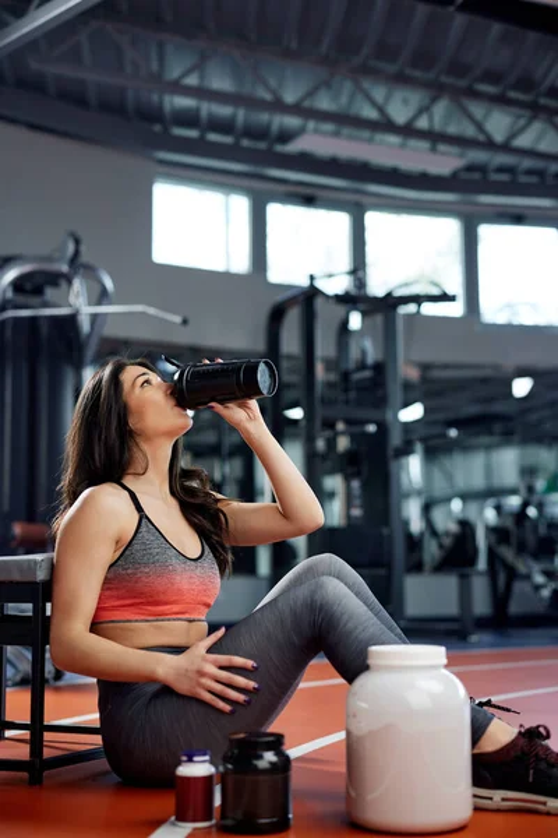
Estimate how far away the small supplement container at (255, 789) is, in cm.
187.9
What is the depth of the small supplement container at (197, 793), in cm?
190.5
